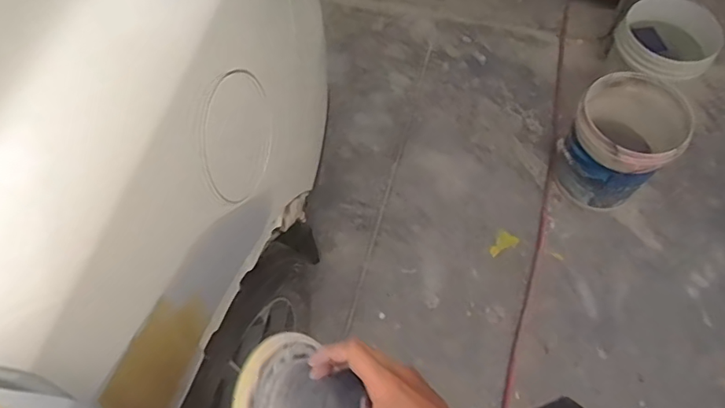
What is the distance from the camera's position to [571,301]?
164.4cm

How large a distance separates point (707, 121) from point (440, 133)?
1.011 metres

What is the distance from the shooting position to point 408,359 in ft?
5.194

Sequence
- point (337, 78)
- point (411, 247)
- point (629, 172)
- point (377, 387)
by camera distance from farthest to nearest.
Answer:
1. point (337, 78)
2. point (411, 247)
3. point (629, 172)
4. point (377, 387)

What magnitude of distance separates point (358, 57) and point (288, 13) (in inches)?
53.24

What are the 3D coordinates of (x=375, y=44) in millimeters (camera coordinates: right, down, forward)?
(55, -673, 2228)

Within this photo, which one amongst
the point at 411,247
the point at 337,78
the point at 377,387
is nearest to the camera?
the point at 377,387

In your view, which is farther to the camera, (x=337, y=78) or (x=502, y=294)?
(x=337, y=78)

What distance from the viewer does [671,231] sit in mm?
1759

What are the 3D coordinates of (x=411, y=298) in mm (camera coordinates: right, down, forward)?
(155, 299, 1666)

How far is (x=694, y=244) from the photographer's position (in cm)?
172.2

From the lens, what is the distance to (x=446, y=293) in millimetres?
1668

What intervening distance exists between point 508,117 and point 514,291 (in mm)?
719

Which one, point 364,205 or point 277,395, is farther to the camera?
point 364,205

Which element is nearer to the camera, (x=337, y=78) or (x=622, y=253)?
(x=622, y=253)

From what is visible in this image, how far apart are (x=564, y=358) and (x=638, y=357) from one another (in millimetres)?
223

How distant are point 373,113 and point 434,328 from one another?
2.802 ft

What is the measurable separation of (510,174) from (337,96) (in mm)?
726

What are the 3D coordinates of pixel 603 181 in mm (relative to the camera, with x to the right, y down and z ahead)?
(756, -70, 1654)

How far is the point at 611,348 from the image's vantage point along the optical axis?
5.199 feet

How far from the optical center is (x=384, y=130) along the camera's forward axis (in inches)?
77.39

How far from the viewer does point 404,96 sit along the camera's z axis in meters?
2.080

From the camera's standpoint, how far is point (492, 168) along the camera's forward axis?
6.088 feet
